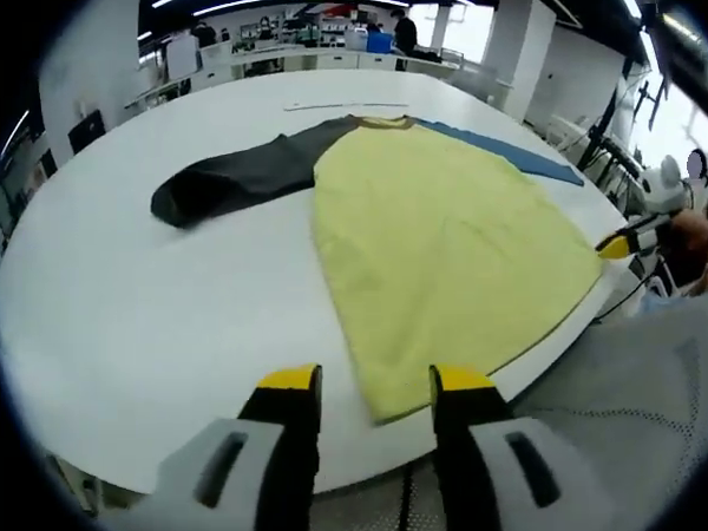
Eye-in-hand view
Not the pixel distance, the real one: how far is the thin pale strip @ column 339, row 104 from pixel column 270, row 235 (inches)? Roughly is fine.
Just about 16 inches.
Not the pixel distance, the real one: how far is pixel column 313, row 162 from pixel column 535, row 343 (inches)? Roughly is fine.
Just about 13 inches.
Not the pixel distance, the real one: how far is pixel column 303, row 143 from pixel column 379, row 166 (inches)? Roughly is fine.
Just about 5 inches.
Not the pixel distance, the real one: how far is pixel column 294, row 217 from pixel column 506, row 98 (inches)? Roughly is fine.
Just about 174 inches.
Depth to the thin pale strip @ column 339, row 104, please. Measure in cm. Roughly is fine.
I'd say 47 centimeters.
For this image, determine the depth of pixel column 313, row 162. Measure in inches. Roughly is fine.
Close to 12 inches.
